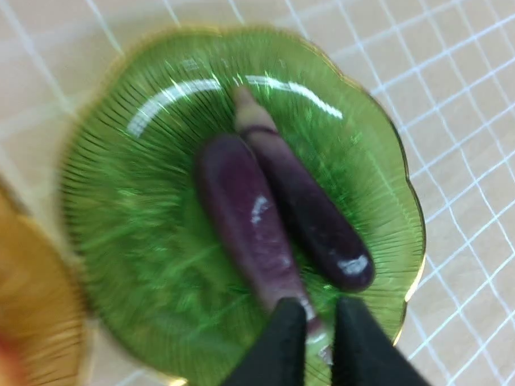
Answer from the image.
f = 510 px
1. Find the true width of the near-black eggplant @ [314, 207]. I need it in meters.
Width-wise, the near-black eggplant @ [314, 207] comes in at 0.028m.
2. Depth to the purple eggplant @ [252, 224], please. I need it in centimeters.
The purple eggplant @ [252, 224] appears at a camera distance of 30.7cm.
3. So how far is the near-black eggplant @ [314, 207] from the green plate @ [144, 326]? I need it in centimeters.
A straight line from the near-black eggplant @ [314, 207] to the green plate @ [144, 326] would be 12.4cm long.
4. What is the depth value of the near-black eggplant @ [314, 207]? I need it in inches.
The near-black eggplant @ [314, 207] has a depth from the camera of 13.0in.
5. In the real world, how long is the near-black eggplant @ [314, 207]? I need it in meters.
Taking its longest dimension, the near-black eggplant @ [314, 207] measures about 0.152m.
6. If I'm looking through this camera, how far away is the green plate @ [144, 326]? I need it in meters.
Seen from the camera, the green plate @ [144, 326] lies at a depth of 0.297m.
